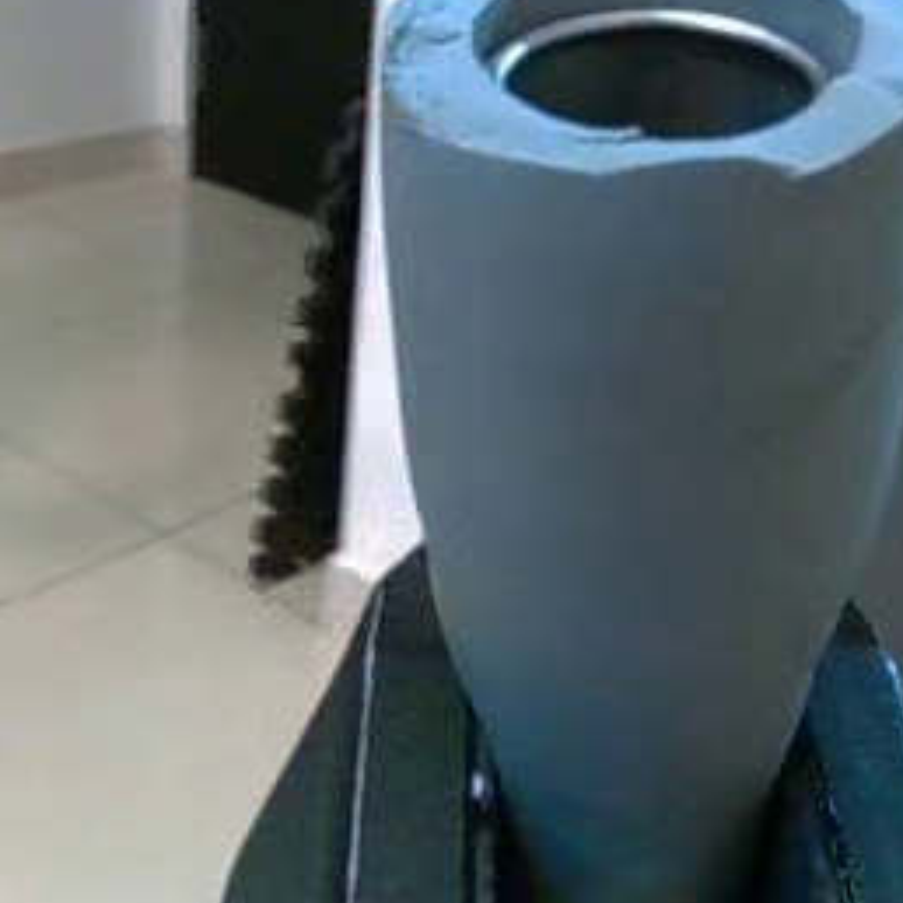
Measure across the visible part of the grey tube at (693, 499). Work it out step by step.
Physical size ≈ 2.1 cm
Opposite edges: (410, 460), (875, 524)
Size in pixels = √((875 - 410)² + (524 - 460)²) = 469 px
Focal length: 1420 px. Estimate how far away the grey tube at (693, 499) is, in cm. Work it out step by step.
Distance from the camera = focal length × physical size / size in pixels = 1420 × 2.1 / 469 = 6.4 cm
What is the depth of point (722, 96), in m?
0.072
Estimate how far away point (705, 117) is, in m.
0.072
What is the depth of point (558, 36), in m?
0.071
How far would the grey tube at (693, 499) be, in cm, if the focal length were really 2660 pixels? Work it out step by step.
Distance from the camera = focal length × physical size / size in pixels = 2660 × 2.1 / 469 = 11.9 cm
